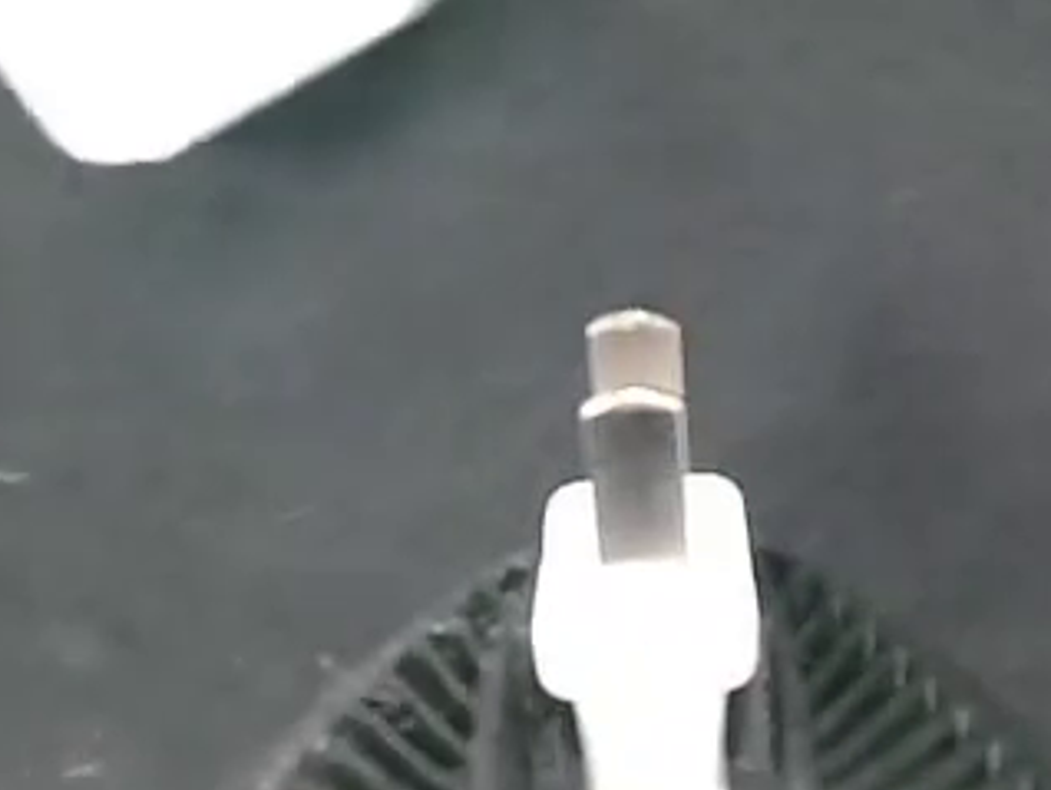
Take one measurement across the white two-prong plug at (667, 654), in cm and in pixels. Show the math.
True size ≈ 1.7 cm
Edges: (533, 654), (758, 654)
Size in pixels = 758 - 533 = 225 px
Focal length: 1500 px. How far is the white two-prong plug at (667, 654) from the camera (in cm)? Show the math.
Distance from the camera = focal length · true size / size in pixels = 1500 · 1.7 / 225 = 11.3 cm
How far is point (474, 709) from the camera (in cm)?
10.6
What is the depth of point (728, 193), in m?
0.147
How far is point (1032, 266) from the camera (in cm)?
15.5
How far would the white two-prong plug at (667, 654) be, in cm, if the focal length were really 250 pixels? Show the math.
Distance from the camera = focal length · true size / size in pixels = 250 · 1.7 / 225 = 1.9 cm
